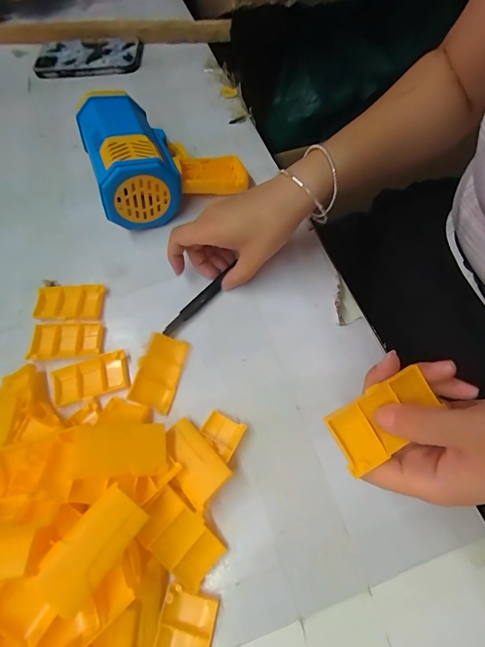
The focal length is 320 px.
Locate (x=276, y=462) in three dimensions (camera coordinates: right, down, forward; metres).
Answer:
(0.027, 0.110, 0.256)

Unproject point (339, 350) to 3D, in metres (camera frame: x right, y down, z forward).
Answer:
(0.089, 0.025, 0.300)

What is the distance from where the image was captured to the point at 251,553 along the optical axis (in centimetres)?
23.5

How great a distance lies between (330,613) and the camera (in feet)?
0.720

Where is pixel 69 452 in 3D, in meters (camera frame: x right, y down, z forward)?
(-0.118, 0.088, 0.221)

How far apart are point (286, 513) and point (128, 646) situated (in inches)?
4.98

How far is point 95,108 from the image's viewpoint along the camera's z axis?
0.349 m

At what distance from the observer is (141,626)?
0.210 m

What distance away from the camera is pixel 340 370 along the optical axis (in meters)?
0.291

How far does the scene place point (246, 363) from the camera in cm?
30.1

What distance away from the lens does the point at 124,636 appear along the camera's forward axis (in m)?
0.203

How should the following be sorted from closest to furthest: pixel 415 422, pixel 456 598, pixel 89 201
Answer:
pixel 415 422 < pixel 456 598 < pixel 89 201

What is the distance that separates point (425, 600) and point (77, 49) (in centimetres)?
82.9

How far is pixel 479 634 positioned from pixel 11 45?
3.198ft

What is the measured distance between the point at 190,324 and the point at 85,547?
0.184 meters

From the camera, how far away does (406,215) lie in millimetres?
388

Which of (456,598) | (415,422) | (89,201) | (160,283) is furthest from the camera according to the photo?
(89,201)

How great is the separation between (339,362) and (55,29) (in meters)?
0.758

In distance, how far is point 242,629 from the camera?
0.218 metres

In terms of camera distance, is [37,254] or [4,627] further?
[37,254]

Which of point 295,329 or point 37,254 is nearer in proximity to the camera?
point 295,329

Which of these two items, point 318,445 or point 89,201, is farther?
point 89,201

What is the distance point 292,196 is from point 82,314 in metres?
0.228
